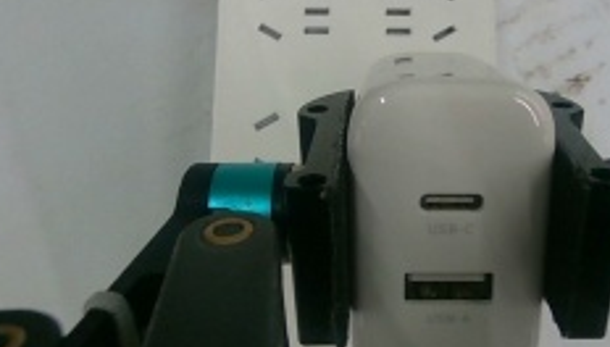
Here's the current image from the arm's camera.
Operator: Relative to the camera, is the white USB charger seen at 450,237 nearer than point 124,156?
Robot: yes
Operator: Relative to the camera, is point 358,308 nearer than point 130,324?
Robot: no
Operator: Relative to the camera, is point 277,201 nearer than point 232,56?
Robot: yes
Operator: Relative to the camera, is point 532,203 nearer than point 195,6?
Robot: yes
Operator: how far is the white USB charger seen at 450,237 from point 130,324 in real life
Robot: around 5.0 cm
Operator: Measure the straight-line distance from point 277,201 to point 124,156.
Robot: around 13.4 cm
